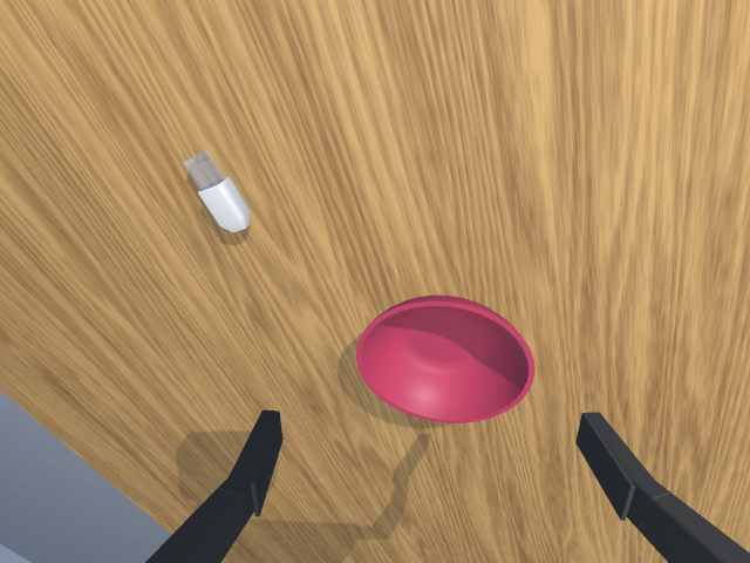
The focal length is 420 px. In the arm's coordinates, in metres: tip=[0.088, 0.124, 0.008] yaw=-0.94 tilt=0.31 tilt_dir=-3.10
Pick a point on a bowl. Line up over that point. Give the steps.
Bowl: pixel (445, 360)
Going straight down, the gripper lands at: (441, 305)
Offset right in the picture ≈ 0.006 m
Offset up in the picture ≈ -0.061 m
Picture right, in the arm's axes = (cos(yaw), sin(yaw)) = (cos(-0.94), sin(-0.94)) = (0.590, -0.808)
Picture up, in the arm's axes = (-sin(yaw), cos(yaw)) = (0.808, 0.590)
Move = offset right × picture right + offset up × picture up = 0.006 × (0.590, -0.808) + (-0.061) × (0.808, 0.590) = (-0.046, -0.041) m
Goal = tip + move = (0.088, 0.124) + (-0.046, -0.041) = (0.042, 0.083) m
Length of the move = √((-0.046)² + (-0.041)²) = 0.062 m
Lined up before moving (within 0.02 m)? 0.062 ≥ 0.02, so no
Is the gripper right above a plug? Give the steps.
Plug: pixel (218, 192)
Going straight down, the gripper lands at: (441, 305)
Offset right in the picture ≈ -0.113 m
Offset up in the picture ≈ 0.042 m
Picture right, in the arm's axes = (cos(yaw), sin(yaw)) = (cos(-0.94), sin(-0.94)) = (0.590, -0.808)
Picture up, in the arm's axes = (-sin(yaw), cos(yaw)) = (0.808, 0.590)
Move = offset right × picture right + offset up × picture up = -0.113 × (0.590, -0.808) + 0.042 × (0.808, 0.590) = (-0.033, 0.116) m
Goal = tip + move = (0.088, 0.124) + (-0.033, 0.116) = (0.055, 0.240) m
Length of the move = √((-0.033)² + 0.116²) = 0.121 m
Lined up (within 0.02 m)? 0.121 ≥ 0.02, so no
